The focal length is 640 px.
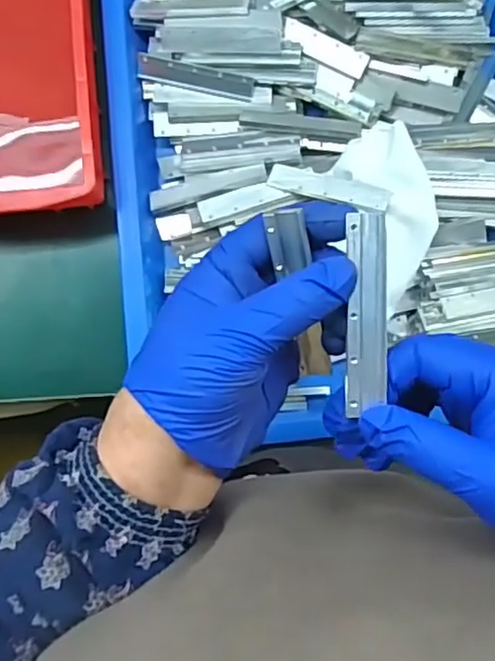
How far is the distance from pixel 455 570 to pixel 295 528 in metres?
0.068

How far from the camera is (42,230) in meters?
0.458

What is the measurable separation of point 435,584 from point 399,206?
0.235 meters

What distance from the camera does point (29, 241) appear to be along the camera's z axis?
460 millimetres

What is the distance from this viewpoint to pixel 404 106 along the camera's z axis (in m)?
0.430

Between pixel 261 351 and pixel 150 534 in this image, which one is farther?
pixel 150 534

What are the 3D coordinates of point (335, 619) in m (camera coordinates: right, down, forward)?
(0.032, 0.102, 0.235)

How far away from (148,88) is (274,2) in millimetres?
106

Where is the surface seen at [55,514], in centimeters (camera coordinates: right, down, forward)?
(-6.9, 6.6, 24.5)

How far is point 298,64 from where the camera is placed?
421 mm

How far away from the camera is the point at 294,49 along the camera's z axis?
41.9cm

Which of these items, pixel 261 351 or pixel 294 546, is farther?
pixel 294 546

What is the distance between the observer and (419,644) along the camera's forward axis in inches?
8.85

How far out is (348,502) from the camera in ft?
1.010

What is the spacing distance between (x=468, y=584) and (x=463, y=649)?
0.100 ft

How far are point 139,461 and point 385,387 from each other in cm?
10.1

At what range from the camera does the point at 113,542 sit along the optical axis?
10.16 inches

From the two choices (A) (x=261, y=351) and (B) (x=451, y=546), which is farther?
(B) (x=451, y=546)

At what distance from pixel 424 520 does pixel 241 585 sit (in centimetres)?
9.7

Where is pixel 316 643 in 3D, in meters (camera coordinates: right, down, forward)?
(0.025, 0.106, 0.226)

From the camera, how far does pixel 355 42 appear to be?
40.7 cm
